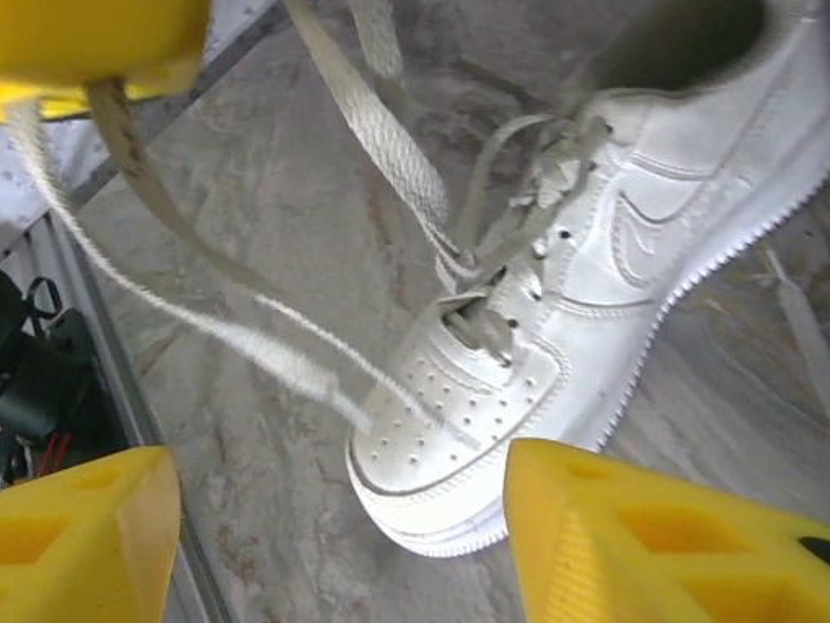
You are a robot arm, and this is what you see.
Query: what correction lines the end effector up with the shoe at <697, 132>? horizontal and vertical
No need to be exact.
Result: Right by 13 cm / up by 1 cm.
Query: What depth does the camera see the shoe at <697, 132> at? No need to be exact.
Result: 22 cm.
